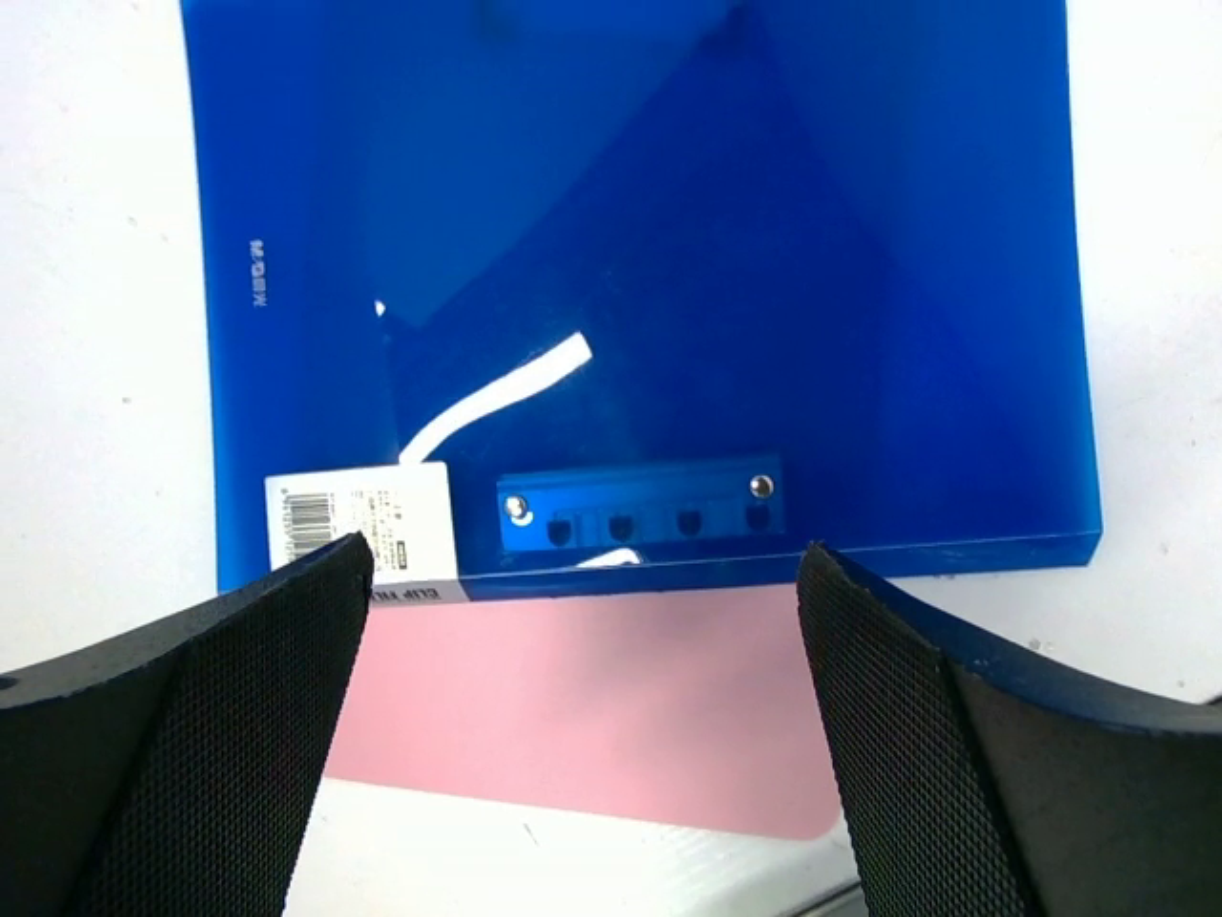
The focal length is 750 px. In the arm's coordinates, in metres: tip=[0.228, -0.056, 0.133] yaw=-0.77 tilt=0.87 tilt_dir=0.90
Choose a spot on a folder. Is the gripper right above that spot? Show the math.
Folder: at (650, 268)
Where the gripper would land: (632, 507)
Offset right in the picture ≈ 0.005 m
Offset up in the picture ≈ 0.084 m
Picture right, in the arm's axes = (cos(yaw), sin(yaw)) = (cos(-0.77), sin(-0.77)) = (0.718, -0.696)
Picture up, in the arm's axes = (-sin(yaw), cos(yaw)) = (0.696, 0.718)
Move = offset right * picture right + offset up * picture up = 0.005 * (0.718, -0.696) + 0.084 * (0.696, 0.718) = (0.062, 0.057) m
New position = tip + move = (0.228, -0.056) + (0.062, 0.057) = (0.290, 0.001) m
Distance to move = sqrt(0.062^2 + 0.057^2) = 0.084 m
Lined up (within 0.02 m)? 0.084 >= 0.02, so no
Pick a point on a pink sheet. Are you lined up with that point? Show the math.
Pink sheet: at (575, 709)
Where the gripper would land: (632, 507)
Offset right in the picture ≈ -0.022 m
Offset up in the picture ≈ -0.078 m
Picture right, in the arm's axes = (cos(yaw), sin(yaw)) = (cos(-0.77), sin(-0.77)) = (0.718, -0.696)
Picture up, in the arm's axes = (-sin(yaw), cos(yaw)) = (0.696, 0.718)
Move = offset right * picture right + offset up * picture up = -0.022 * (0.718, -0.696) + (-0.078) * (0.696, 0.718) = (-0.070, -0.041) m
New position = tip + move = (0.228, -0.056) + (-0.070, -0.041) = (0.158, -0.097) m
Distance to move = sqrt((-0.070)^2 + (-0.041)^2) = 0.081 m
Lined up (within 0.02 m)? 0.081 >= 0.02, so no
